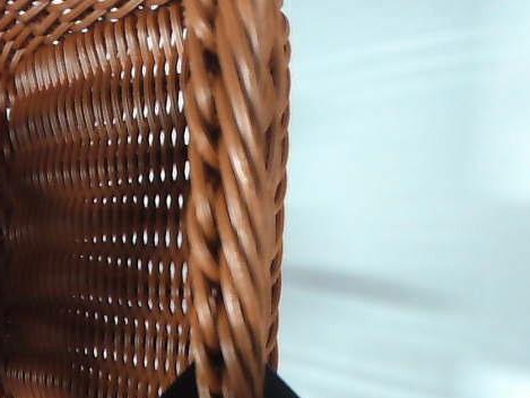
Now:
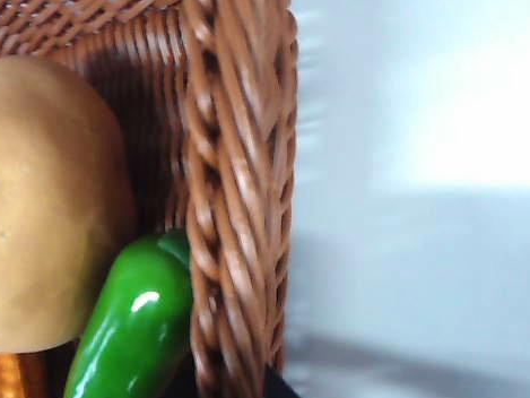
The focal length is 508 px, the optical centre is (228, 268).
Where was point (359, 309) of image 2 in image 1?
[368, 245]
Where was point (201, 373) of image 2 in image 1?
moved
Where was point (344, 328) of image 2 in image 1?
[356, 257]
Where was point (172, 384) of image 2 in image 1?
on the gripper
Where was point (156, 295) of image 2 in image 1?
hidden
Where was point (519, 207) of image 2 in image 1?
[470, 185]
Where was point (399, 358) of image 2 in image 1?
[388, 276]
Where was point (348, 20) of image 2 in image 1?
[385, 65]
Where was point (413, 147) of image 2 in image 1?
[414, 146]
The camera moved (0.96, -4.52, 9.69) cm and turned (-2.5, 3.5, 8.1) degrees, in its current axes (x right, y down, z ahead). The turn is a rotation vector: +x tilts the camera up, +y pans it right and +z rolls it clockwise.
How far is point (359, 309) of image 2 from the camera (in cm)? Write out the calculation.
Same point in image 1: (368, 245)
Lens distortion: small
Corrected for the turn = (368, 245) rotated by (2.5, -3.5, -8.1) degrees = (330, 206)
Parallax in y = 206 - 309 = -103 px
Pixels from centre = 206 - 268 = -62 px
Depth = (focal length × move down - pixels from centre × move ahead) / parallax = (508 × (-4.52) - (-62) × 9.69) / (-103) = (-2296.16 - (-600.78)) / (-103) = -1695.38 / (-103) = 16.5 cm
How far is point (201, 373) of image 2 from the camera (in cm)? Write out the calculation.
Same point in image 1: it moved, so can't triangulate
Depth by eye ≈ 10.1 cm
